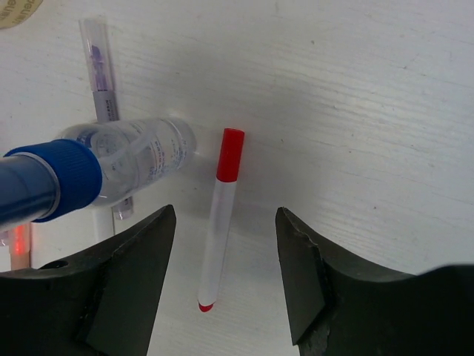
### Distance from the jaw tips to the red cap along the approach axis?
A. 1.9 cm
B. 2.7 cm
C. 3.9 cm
C

